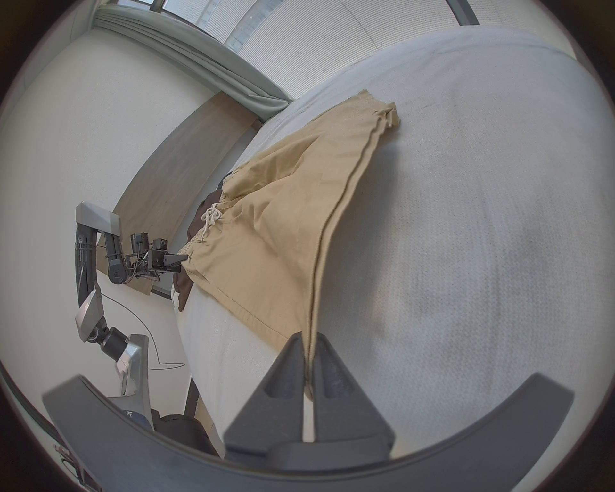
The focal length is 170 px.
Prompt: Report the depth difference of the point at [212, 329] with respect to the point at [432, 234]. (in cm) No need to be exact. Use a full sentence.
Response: With the point at [432, 234] set to zero depth, the point at [212, 329] sits at 14cm.

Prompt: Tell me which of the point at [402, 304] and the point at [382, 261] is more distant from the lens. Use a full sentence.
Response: Seen from the camera, of the point at [402, 304] and the point at [382, 261] the further one is the point at [382, 261].

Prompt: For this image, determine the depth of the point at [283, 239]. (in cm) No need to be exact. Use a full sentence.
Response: From the look of it, the point at [283, 239] is 12cm from the camera.

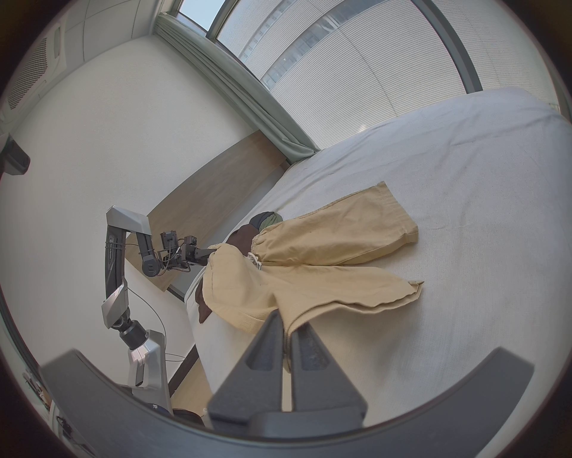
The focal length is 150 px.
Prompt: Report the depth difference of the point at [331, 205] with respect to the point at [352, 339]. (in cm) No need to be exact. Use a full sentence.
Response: With the point at [352, 339] set to zero depth, the point at [331, 205] sits at 25cm.

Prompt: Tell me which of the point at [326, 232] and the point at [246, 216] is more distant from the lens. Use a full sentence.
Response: Seen from the camera, of the point at [326, 232] and the point at [246, 216] the further one is the point at [246, 216].

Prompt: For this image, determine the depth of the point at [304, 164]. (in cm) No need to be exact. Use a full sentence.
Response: From the look of it, the point at [304, 164] is 111cm from the camera.

